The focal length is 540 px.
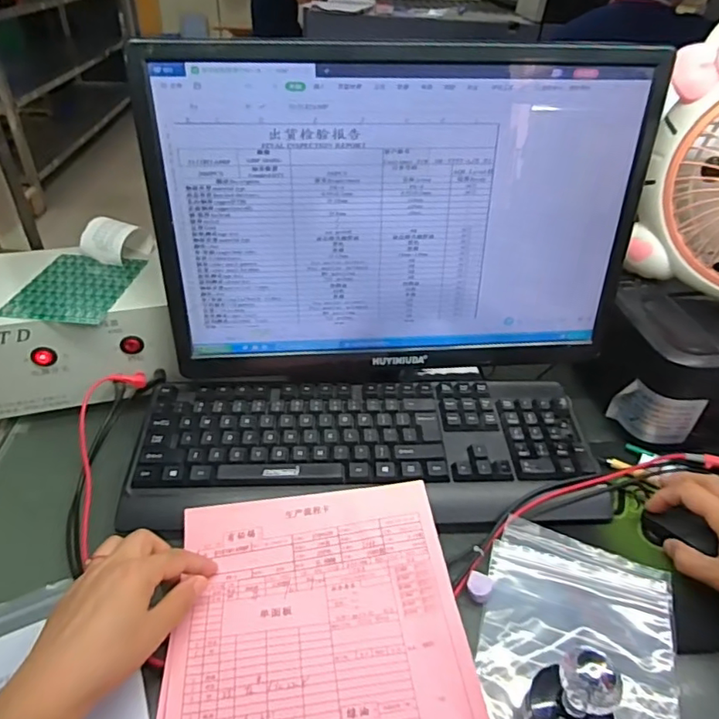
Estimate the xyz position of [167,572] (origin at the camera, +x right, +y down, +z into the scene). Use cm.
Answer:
(-13.7, 15.2, 39.0)

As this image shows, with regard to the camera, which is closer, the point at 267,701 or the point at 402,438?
the point at 267,701

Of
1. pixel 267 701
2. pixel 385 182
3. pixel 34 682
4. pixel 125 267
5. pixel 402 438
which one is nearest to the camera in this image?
pixel 34 682

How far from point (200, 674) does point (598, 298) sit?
18.84 inches

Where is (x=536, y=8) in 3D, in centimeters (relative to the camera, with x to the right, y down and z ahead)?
(71.5, -141.2, 212.5)

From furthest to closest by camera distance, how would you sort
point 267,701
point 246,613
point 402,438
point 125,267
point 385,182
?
1. point 125,267
2. point 402,438
3. point 385,182
4. point 246,613
5. point 267,701

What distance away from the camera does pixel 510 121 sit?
17.68 inches

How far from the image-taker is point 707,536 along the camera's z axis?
1.447 ft

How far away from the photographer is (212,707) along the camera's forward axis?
362 mm

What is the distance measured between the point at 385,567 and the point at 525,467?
16.3cm

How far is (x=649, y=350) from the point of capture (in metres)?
0.527

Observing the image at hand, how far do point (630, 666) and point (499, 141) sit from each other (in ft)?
1.384

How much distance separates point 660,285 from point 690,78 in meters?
0.207

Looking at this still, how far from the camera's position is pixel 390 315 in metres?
0.532

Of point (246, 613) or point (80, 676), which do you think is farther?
point (246, 613)

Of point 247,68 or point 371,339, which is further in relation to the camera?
point 371,339

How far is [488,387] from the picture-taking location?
0.579 metres

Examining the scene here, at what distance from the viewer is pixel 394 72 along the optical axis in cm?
42.7

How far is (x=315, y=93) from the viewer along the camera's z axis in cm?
42.7

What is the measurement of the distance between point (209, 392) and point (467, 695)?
34.8 centimetres

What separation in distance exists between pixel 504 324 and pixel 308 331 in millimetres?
200

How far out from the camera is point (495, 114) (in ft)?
1.463

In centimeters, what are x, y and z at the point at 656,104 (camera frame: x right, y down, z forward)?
(25.3, -21.6, 44.9)
